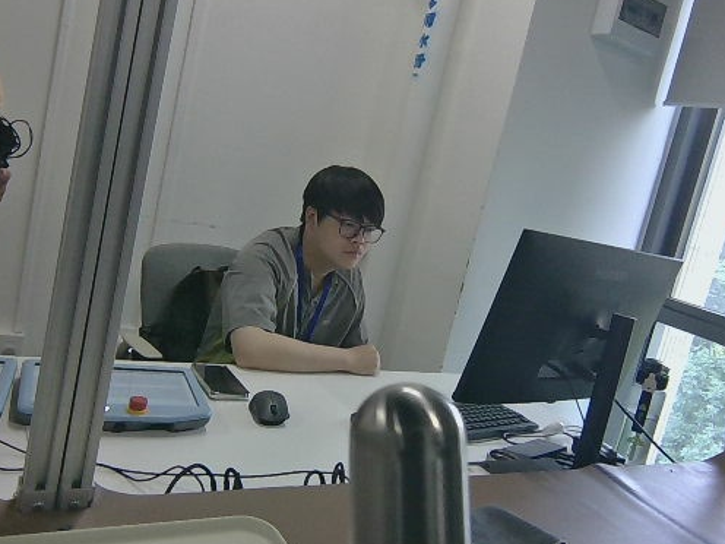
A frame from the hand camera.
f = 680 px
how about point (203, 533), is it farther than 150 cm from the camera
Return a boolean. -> false
